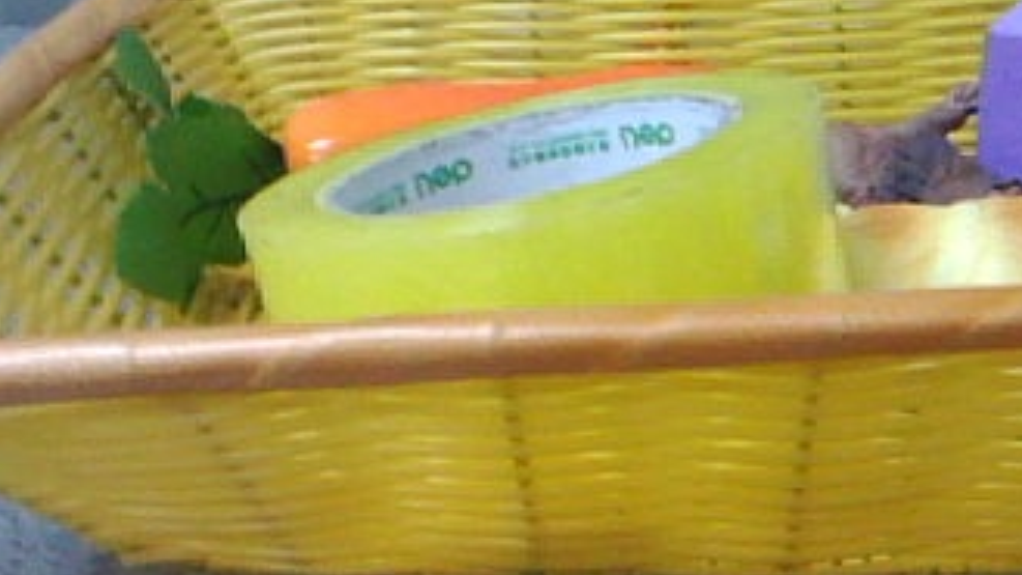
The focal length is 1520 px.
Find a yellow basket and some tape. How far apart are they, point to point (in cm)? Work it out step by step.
Yellow basket: at (579, 446), depth ≈ 23.1 cm
Tape: at (545, 200), depth ≈ 24.8 cm
Offset in the image plane ≈ 4.0 cm
Depth offset = 24.8 - 23.1 = 1.7 cm
Distance = sqrt(offset in the image plane^2 + depth offset^2) = sqrt(4.0^2 + 1.7^2) = 4.3 cm
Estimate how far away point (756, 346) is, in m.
0.208
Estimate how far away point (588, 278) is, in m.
0.245
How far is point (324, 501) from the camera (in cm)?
24.4
